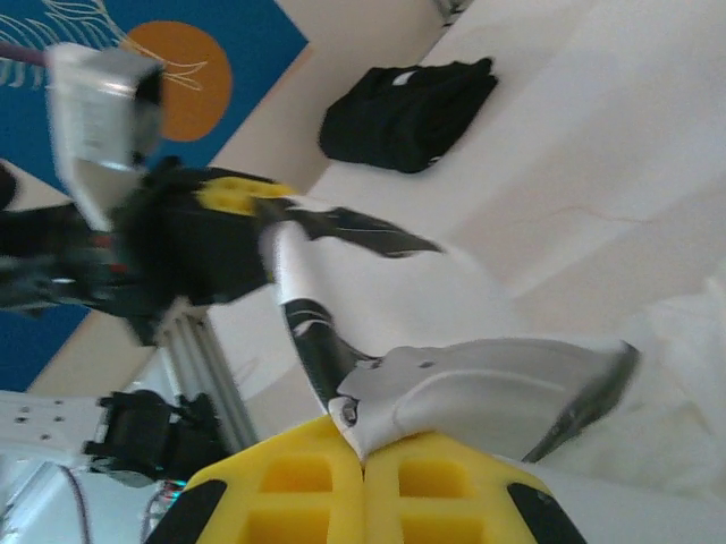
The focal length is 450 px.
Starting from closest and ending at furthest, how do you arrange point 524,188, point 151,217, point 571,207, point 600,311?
point 151,217 → point 600,311 → point 571,207 → point 524,188

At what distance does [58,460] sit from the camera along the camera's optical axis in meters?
0.43

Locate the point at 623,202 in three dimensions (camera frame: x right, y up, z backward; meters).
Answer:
(0.230, 0.061, -0.388)

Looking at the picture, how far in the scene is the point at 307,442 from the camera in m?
0.07

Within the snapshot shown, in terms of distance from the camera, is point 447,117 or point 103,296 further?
point 447,117

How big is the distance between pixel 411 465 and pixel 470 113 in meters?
0.55

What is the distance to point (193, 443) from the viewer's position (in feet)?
1.69

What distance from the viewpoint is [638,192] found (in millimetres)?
385

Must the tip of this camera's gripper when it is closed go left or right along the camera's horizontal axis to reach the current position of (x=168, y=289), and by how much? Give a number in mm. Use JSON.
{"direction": "left", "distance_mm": 99}

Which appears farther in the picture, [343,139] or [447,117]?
[343,139]

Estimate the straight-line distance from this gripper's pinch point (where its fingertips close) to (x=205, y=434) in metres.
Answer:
0.51

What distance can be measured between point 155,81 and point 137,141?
2.9cm

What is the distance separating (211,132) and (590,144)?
527mm

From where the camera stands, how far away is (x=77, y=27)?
0.56 meters

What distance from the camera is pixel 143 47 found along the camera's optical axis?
59.7cm

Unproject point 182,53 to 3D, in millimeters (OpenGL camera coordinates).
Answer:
(-252, 308, -623)

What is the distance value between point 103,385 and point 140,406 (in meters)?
0.37

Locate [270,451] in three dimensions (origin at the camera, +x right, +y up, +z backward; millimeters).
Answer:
(-15, -29, -72)

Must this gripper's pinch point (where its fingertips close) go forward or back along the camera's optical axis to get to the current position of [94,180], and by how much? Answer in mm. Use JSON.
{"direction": "forward", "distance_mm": 107}

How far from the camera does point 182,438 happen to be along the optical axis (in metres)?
0.51

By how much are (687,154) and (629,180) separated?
0.05 meters

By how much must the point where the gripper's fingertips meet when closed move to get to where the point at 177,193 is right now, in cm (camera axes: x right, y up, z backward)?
(-9.5, 7.4, -13.2)

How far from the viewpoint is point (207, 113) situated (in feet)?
2.20

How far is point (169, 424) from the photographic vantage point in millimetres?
495

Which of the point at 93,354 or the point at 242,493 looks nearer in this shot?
the point at 242,493

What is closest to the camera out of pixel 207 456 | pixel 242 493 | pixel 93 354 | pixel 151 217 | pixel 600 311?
pixel 242 493

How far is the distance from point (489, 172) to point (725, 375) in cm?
30.9
